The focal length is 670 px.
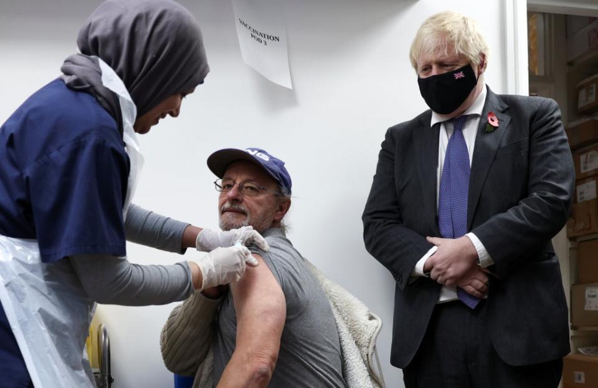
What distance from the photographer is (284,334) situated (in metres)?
1.66

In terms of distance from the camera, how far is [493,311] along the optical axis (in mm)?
1906

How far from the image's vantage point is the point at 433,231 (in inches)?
80.5

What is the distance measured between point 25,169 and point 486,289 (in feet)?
4.33

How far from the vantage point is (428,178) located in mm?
2090

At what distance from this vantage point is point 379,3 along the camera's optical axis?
9.00 feet

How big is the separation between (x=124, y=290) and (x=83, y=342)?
17 centimetres

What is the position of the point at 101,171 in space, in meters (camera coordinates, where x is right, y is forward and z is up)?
(-0.33, 1.12, 0.04)

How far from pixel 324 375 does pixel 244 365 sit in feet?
0.95

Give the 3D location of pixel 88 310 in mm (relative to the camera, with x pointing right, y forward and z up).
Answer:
(-403, 1279, -222)

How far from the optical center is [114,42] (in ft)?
4.03

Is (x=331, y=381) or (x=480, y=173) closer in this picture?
(x=331, y=381)

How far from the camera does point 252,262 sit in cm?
157

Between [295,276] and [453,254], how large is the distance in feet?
1.64

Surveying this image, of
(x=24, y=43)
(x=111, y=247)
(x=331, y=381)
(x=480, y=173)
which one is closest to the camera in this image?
(x=111, y=247)

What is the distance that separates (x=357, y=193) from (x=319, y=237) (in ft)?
0.77

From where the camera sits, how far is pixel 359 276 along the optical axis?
2.59 metres

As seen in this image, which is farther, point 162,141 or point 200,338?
point 162,141

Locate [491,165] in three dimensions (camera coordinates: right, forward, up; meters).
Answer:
(0.58, 2.01, 0.08)

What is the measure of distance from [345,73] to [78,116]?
1.68m

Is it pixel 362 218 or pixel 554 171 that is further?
pixel 362 218

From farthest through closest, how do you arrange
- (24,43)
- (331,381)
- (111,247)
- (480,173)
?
(24,43)
(480,173)
(331,381)
(111,247)

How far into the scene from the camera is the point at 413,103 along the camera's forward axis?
2.73m
